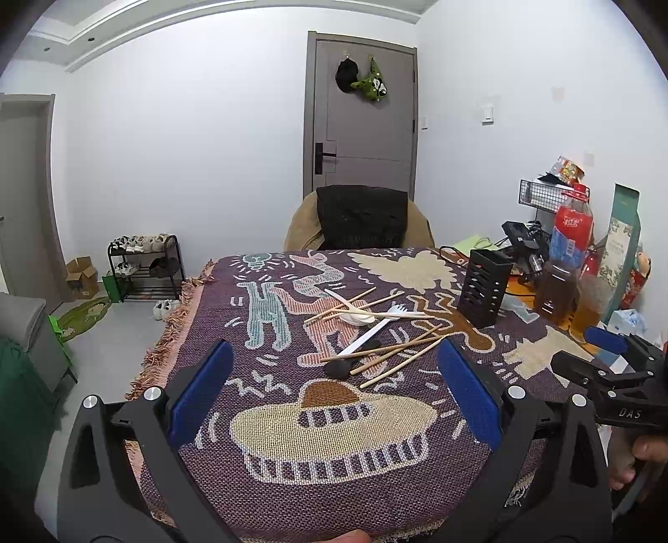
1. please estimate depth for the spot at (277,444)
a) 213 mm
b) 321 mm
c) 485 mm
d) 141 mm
a) 213 mm
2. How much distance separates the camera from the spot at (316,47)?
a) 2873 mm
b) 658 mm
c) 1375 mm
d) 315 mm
c) 1375 mm
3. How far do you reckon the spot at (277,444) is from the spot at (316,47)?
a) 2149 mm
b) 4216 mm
a) 2149 mm
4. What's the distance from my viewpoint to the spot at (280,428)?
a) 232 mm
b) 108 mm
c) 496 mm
a) 232 mm
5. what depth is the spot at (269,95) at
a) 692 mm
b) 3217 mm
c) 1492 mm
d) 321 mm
c) 1492 mm
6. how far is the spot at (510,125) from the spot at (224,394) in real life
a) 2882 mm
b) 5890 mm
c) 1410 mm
c) 1410 mm
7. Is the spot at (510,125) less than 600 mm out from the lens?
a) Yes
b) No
b) No
